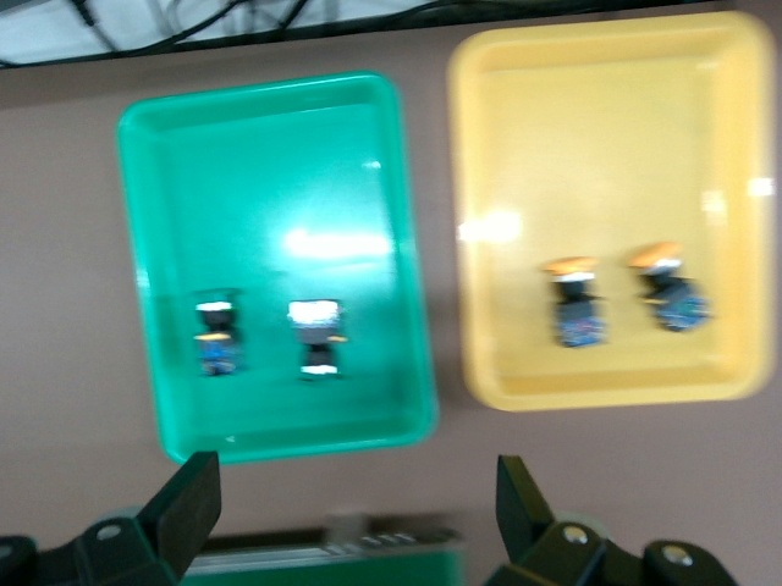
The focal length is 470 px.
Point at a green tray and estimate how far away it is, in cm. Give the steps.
Location: (266, 189)
Edges: (254, 86), (301, 454)
Size in the image = √((301 - 254)² + (454 - 86)²) = 371 px
True size ≈ 33.1 cm
Depth = focal length · true size / size in the image = 470 · 33.1 / 371 = 41.9 cm
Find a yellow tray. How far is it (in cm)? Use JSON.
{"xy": [609, 139], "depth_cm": 43.2}
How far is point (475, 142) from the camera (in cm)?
42.5
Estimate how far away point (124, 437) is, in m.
0.46
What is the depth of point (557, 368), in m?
0.45
